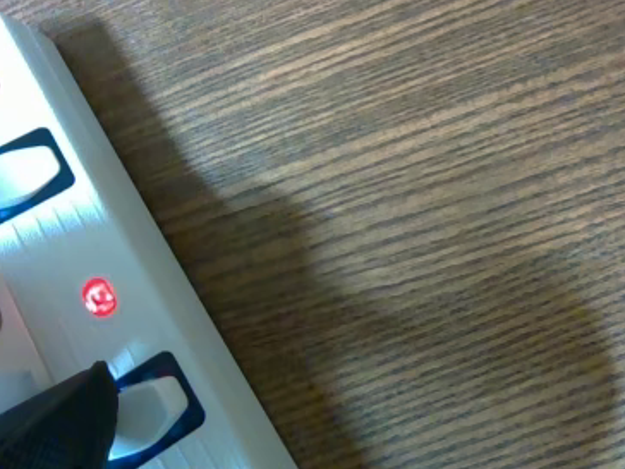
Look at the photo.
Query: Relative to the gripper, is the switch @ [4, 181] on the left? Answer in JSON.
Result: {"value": true}
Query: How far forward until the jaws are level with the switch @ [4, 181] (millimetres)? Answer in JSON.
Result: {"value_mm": 29}
